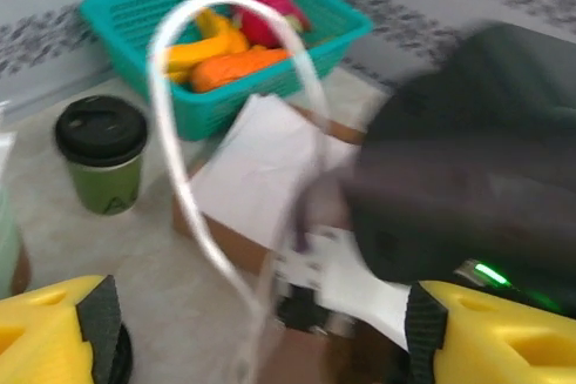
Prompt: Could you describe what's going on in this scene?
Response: Two yellow gripper fingers with dark pads reach in from the bottom corners over a pale tabletop holding a cup, a basket and a brown box with white paper on it. A large, blurry dark object with a small green light fills the right side, and a pale tube or cable loops through the middle.

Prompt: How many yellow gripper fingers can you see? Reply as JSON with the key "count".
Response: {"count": 2}

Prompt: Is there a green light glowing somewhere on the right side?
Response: Yes, a small one.

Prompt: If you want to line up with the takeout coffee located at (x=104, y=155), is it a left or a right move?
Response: Left.

